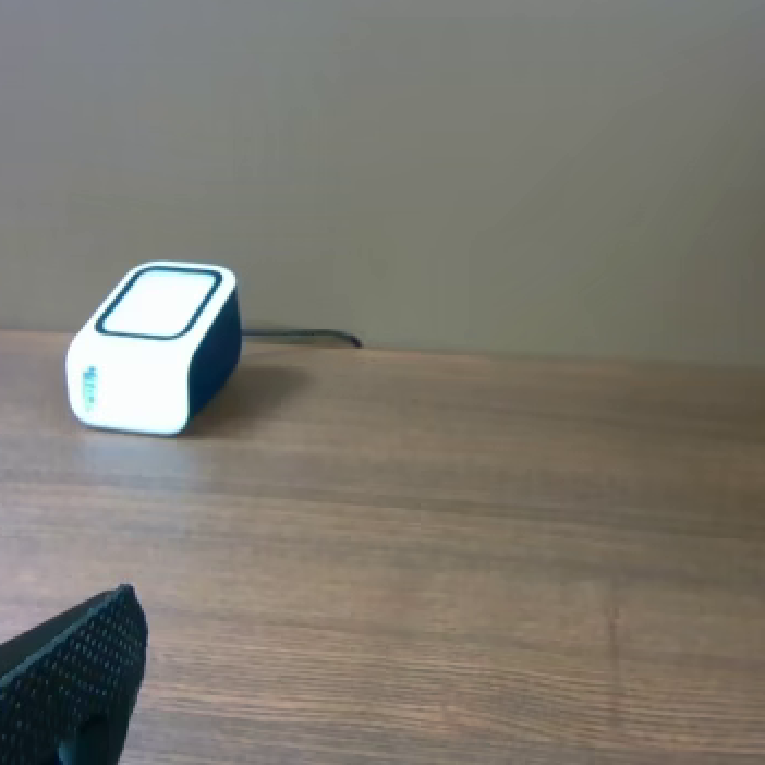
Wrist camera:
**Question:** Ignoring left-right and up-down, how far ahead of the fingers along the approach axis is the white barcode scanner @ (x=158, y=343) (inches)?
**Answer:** 14.6

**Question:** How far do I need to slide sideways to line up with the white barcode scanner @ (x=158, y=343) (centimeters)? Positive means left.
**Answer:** +22.4

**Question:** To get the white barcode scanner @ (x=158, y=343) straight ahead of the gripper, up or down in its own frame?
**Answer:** down

